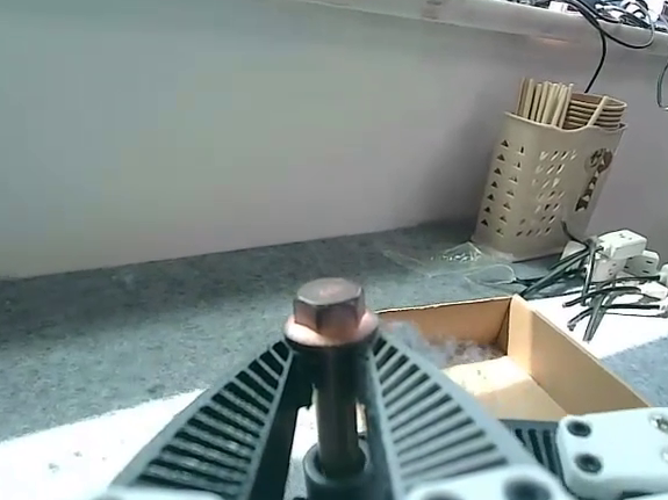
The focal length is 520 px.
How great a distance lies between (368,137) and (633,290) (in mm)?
336

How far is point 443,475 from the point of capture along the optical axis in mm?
77

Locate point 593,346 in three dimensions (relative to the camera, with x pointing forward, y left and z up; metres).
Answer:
(0.468, -0.233, -0.087)

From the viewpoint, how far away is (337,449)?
0.402ft

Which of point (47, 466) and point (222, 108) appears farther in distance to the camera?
point (222, 108)

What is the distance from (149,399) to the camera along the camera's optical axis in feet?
1.11

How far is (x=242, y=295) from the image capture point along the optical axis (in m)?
0.46

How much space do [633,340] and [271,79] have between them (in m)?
0.41

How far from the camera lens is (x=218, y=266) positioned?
503 mm

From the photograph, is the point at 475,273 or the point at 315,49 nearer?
the point at 315,49

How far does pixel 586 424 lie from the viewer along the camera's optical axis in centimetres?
12.8

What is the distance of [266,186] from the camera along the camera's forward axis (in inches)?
20.77

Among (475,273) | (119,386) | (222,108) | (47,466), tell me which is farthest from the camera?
(475,273)

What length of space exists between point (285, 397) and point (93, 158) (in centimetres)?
38.9

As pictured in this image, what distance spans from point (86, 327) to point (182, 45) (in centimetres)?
23.4

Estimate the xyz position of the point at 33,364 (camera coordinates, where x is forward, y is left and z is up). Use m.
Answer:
(0.352, 0.200, -0.076)

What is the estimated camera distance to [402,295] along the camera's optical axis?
1.641ft

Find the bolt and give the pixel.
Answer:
(330, 317)
